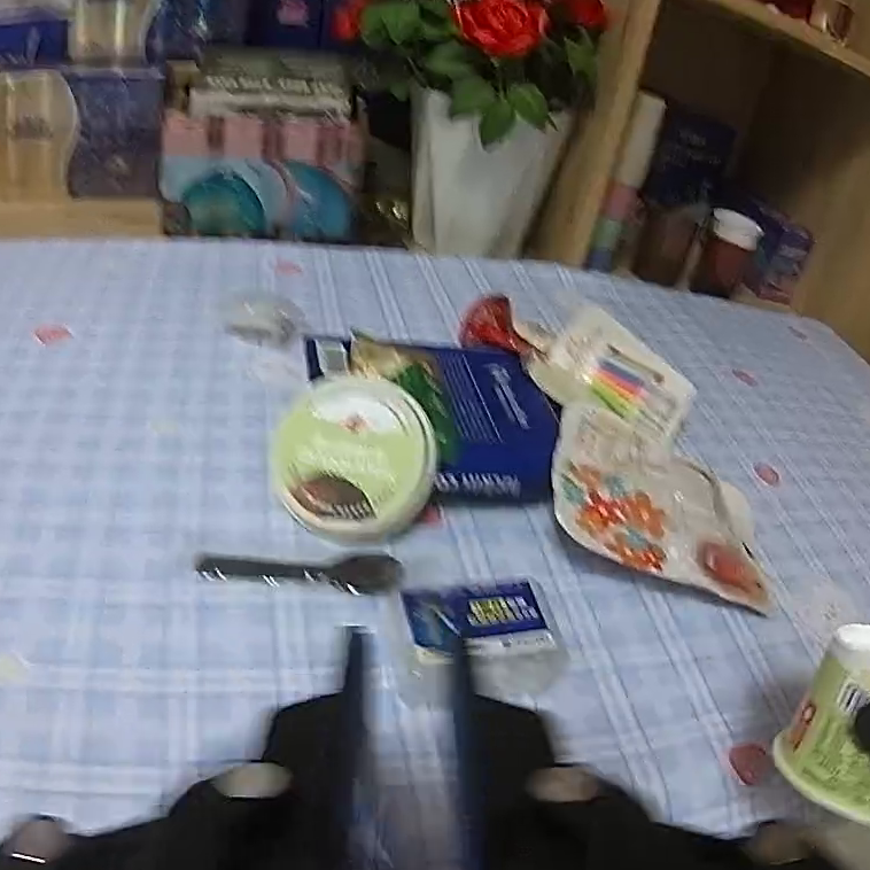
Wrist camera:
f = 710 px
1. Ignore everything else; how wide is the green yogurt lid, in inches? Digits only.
3.4
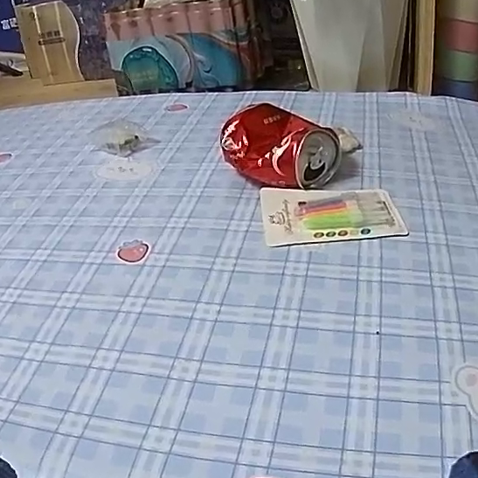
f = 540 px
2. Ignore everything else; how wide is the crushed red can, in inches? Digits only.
4.2
